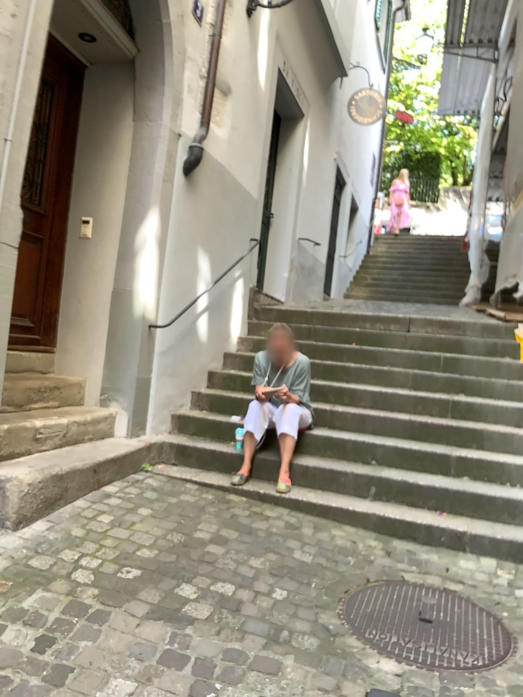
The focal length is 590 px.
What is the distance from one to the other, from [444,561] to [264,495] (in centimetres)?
114

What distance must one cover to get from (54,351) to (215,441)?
1345mm

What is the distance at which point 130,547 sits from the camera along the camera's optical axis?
2.73 m

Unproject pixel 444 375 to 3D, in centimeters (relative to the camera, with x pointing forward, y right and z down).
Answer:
(496, 154, 25)

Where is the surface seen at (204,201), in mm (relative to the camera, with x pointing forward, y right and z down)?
(4711, -469, -1166)

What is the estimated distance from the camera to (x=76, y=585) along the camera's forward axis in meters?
2.37

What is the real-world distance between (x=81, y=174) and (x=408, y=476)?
3134 mm

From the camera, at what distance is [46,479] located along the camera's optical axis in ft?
9.55

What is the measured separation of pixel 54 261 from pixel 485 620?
139 inches

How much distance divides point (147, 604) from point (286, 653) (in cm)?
58

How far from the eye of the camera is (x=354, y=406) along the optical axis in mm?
4586

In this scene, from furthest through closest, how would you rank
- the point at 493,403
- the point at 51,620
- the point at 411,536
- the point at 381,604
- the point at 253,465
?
the point at 493,403 → the point at 253,465 → the point at 411,536 → the point at 381,604 → the point at 51,620

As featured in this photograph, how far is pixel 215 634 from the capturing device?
7.13ft

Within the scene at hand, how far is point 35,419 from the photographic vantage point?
3363 millimetres

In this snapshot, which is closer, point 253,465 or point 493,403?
point 253,465

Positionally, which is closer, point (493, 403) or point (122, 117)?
point (122, 117)

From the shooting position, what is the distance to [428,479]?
149 inches

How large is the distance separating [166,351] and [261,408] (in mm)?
998

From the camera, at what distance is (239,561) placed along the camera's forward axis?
2.78 metres

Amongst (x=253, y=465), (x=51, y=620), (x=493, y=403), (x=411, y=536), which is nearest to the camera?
(x=51, y=620)

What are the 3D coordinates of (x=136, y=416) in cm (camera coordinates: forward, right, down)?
(427, -92, 51)

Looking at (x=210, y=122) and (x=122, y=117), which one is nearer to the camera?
(x=122, y=117)

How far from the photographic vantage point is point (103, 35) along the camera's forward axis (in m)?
3.85
